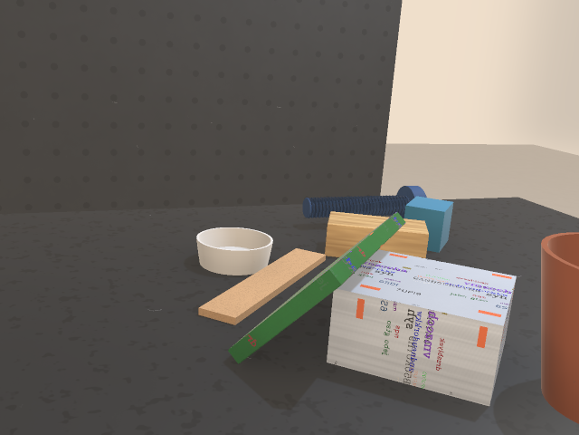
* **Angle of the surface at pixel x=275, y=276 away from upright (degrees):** 90
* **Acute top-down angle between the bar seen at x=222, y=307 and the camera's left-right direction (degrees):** 65
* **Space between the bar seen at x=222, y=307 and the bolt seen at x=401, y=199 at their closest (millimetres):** 73
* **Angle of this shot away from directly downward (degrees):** 75
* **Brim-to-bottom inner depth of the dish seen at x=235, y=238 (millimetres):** 15
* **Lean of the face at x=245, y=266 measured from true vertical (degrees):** 10
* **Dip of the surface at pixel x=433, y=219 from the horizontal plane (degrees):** 90
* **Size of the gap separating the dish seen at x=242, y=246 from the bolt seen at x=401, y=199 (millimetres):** 91
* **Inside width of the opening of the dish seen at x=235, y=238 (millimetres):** 55
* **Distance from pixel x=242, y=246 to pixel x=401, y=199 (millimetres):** 188
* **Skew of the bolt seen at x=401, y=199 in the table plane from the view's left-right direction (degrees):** 21
